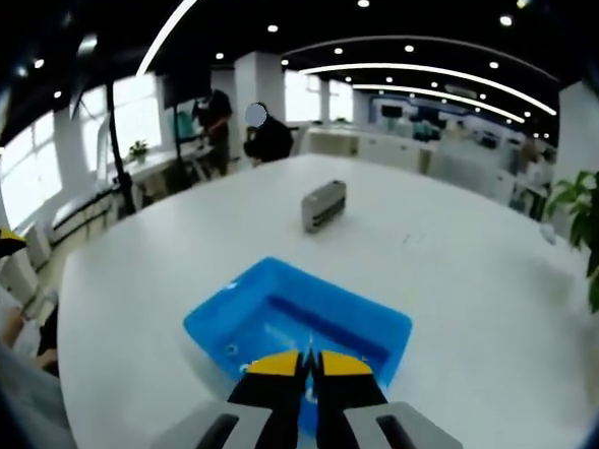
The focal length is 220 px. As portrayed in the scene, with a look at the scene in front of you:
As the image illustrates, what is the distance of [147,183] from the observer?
215.7cm

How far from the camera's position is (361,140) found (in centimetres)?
232.5

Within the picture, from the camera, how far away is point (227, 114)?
2.042 meters

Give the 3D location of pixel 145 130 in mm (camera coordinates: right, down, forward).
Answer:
(-2648, -1695, 2781)

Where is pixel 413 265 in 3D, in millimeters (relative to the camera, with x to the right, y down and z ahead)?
(174, 60, 294)

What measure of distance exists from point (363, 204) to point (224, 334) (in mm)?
411

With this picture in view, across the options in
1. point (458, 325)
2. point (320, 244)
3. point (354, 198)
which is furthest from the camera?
point (354, 198)

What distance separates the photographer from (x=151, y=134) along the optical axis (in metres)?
2.879

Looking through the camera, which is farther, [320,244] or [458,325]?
[320,244]

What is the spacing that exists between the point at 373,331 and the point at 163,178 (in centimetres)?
271.2

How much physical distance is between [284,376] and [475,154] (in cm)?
145.1

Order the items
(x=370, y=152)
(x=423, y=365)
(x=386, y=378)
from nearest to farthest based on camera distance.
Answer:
1. (x=386, y=378)
2. (x=423, y=365)
3. (x=370, y=152)

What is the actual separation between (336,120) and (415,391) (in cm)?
501.0

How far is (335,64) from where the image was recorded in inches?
140.54

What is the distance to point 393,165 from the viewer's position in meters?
2.167

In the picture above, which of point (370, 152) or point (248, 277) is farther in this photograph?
point (370, 152)

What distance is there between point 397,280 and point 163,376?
0.313m

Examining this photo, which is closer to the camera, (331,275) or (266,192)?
(331,275)

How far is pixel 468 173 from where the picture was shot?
98.1 cm

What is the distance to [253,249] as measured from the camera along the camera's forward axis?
0.348 metres

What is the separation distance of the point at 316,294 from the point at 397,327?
0.280ft

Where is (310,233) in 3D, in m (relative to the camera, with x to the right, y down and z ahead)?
(0.020, 0.016, 0.388)

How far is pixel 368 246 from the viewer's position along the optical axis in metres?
0.343
